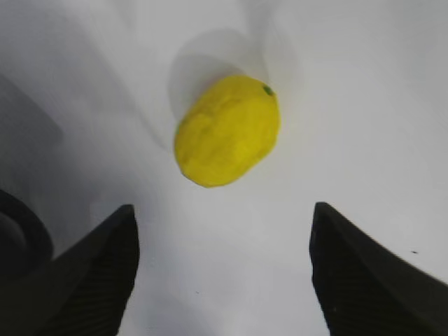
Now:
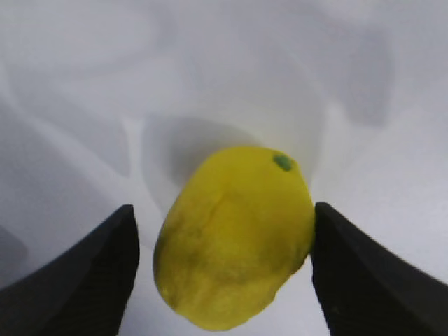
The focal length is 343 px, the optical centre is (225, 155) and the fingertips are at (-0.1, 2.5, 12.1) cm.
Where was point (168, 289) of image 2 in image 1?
[183, 149]
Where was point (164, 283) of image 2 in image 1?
[181, 145]
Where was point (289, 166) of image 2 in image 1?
[271, 93]
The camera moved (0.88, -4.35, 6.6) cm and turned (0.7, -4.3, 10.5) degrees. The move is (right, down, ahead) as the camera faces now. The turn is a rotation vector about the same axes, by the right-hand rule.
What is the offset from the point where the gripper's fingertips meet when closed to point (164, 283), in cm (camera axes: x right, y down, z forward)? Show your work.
In image 1: (181, 145)
Lens distortion: small
With the camera's turn undone = (181, 145) rotated by (-0.7, 4.3, -10.5) degrees = (206, 155)
Parallax in y = 155 - 283 = -128 px
Pixels from centre = 155 - 155 = 0 px
Depth = (focal length * move down - pixels from centre * move ahead) / parallax = (343 * (-4.35) - 0 * 6.6) / (-128) = (-1492.05 - 0) / (-128) = -1492.05 / (-128) = 11.7 cm
Right of the camera = (x - centre x) * depth / focal length = (164 - 225) * 11.7 / 343 = -2.1 cm
Down from the camera = (y - centre y) * depth / focal length = (283 - 155) * 11.7 / 343 = 4.4 cm
From the fingertips = (right, down, depth) - fingertips = (-2.1, 4.4, 11.7) - (-0.1, 2.5, 12.1) = (-2.0, 1.9, -0.4) cm
Between the fingers? maybe
